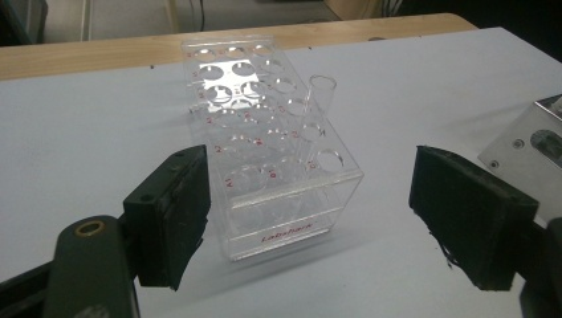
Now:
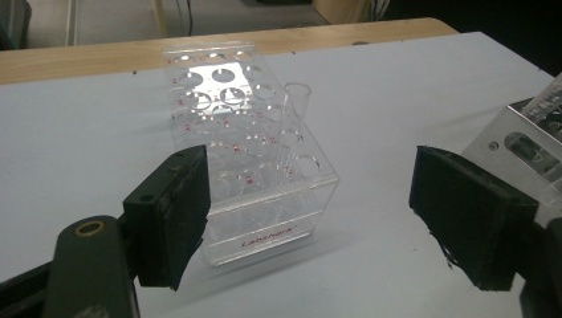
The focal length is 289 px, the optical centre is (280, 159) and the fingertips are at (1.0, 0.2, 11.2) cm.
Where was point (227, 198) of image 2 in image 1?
[249, 191]
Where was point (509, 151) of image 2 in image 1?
[536, 150]
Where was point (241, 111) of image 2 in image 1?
[262, 105]
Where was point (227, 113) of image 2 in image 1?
[246, 107]
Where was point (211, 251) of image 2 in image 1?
[230, 245]
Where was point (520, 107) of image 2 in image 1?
[549, 104]
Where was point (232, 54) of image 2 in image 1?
[251, 48]
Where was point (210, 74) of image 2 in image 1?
[230, 68]
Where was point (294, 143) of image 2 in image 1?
[317, 138]
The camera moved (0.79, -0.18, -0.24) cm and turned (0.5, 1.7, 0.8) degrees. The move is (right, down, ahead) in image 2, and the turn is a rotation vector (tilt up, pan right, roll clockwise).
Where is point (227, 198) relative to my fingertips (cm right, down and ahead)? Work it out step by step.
Match in image 1: (249, 191)
Lens distortion: small
Corrected for the turn = (249, 191) rotated by (-0.5, -1.7, -0.8) degrees = (241, 194)
Disparity in x = 241 − 227 = 14 px
Pixels from centre = 241 − 280 = -39 px
Depth = (focal length × move right − pixels from centre × move ahead) / disparity = (289 × 0.79 − (-39) × (-0.24)) / 14 = (228.31 − 9.36) / 14 = 218.95 / 14 = 15.6 cm
Right of the camera = (x − centre x) × depth / focal length = (227 − 280) × 15.6 / 289 = -2.9 cm
Down from the camera = (y − centre y) × depth / focal length = (198 − 159) × 15.6 / 289 = 2.1 cm
Offset = (right, down, depth) − fingertips = (-2.9, 2.1, 15.6) − (1.0, 0.2, 11.2) = (-3.9, 1.9, 4.4) cm
If I closed now, would that point be between the fingertips? no
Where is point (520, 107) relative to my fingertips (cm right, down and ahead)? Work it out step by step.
Match in image 1: (549, 104)
Lens distortion: small
Corrected for the turn = (549, 104) rotated by (-0.5, -1.7, -0.8) degrees = (532, 104)
Disparity in x = 532 − 520 = 12 px
Pixels from centre = 532 − 280 = 252 px
Depth = (focal length × move right − pixels from centre × move ahead) / disparity = (289 × 0.79 − 252 × (-0.24)) / 12 = (228.31 − (-60.48)) / 12 = 288.79 / 12 = 24.1 cm
Right of the camera ≈ 20.2 cm
Down from the camera ≈ -4.3 cm
Offset = (right, down, depth) − fingertips = (20.2, -4.3, 24.1) − (1.0, 0.2, 11.2) = (19.2, -4.5, 12.9) cm
If I closed now, would that point be between the fingertips? no
